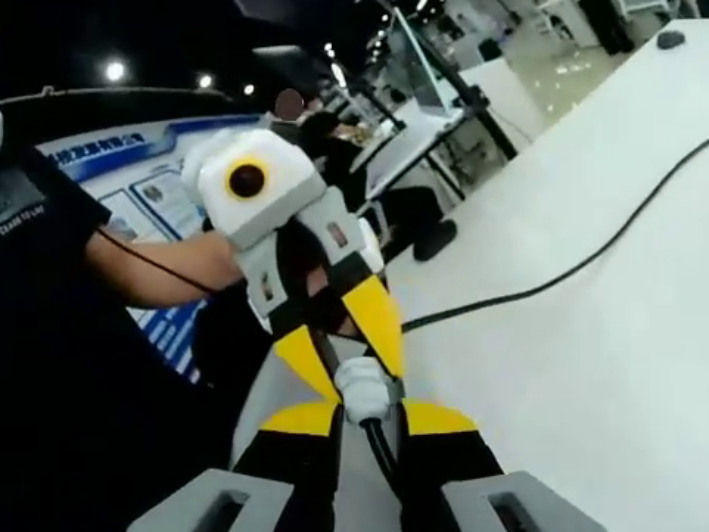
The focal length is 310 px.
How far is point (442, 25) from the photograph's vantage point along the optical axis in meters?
3.99

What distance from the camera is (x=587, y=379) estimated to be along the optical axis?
0.663 ft

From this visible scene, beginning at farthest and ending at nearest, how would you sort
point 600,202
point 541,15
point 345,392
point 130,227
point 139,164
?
1. point 541,15
2. point 139,164
3. point 130,227
4. point 600,202
5. point 345,392

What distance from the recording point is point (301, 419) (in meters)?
0.09

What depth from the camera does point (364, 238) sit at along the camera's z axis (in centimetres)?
18.0

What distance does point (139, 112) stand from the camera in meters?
2.12

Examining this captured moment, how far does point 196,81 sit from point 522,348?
385.6 centimetres

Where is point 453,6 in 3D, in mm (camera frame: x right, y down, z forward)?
(1707, -4454, 3797)

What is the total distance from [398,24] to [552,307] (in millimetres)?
542

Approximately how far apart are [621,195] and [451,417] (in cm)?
39.4

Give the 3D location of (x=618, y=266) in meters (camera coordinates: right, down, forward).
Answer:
(0.277, 0.004, 0.242)

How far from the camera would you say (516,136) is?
66.85 inches

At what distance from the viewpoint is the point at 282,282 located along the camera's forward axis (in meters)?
0.18

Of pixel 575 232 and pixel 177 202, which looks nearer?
pixel 575 232

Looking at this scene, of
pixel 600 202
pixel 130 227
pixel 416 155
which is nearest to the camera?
pixel 600 202

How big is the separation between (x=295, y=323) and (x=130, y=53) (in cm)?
303.6

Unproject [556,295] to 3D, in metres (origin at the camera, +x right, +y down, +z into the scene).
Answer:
(0.223, 0.035, 0.293)

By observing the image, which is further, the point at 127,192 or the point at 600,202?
the point at 127,192

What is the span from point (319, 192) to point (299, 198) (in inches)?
0.54

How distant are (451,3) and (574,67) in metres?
2.88

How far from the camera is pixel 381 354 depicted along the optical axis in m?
0.16

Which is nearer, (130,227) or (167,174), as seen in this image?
(130,227)

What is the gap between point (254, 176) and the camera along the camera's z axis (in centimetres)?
16.5
